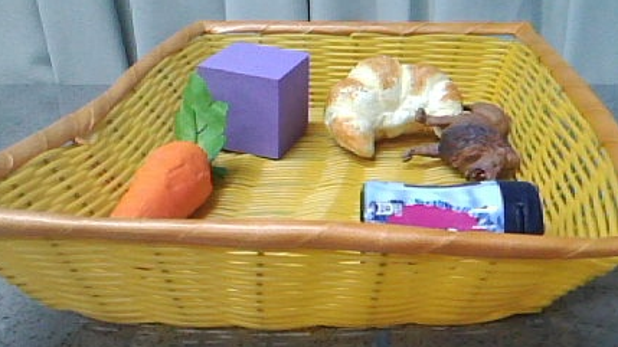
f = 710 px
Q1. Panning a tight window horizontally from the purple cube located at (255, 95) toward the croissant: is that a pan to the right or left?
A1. right

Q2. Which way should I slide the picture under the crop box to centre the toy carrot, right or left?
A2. right

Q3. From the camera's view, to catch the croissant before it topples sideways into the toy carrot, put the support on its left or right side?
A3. left

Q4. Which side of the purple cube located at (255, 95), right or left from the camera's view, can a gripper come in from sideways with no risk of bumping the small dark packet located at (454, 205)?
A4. left

